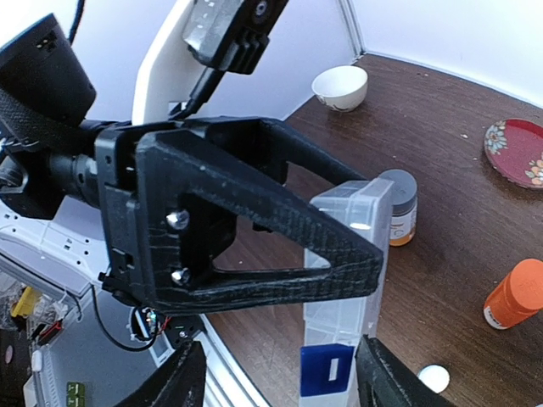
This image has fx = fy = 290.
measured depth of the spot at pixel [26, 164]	13 cm
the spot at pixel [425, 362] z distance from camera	28 cm
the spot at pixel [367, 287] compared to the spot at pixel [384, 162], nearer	the spot at pixel [367, 287]
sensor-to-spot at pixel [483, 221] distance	34 cm
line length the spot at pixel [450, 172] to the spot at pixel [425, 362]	29 cm
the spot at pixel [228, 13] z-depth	9 cm
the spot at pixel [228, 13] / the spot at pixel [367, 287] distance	11 cm
